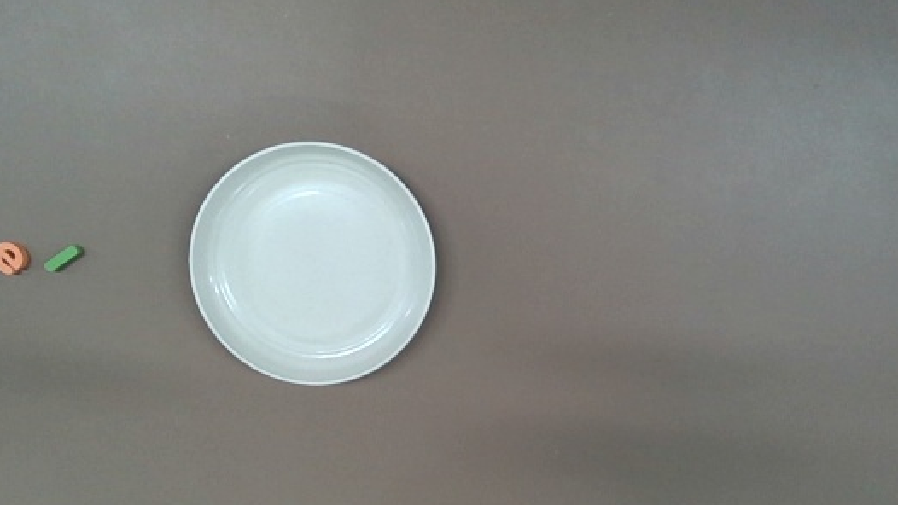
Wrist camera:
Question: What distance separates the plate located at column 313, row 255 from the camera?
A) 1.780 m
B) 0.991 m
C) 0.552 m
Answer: C

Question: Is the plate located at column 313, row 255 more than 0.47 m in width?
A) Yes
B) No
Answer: B

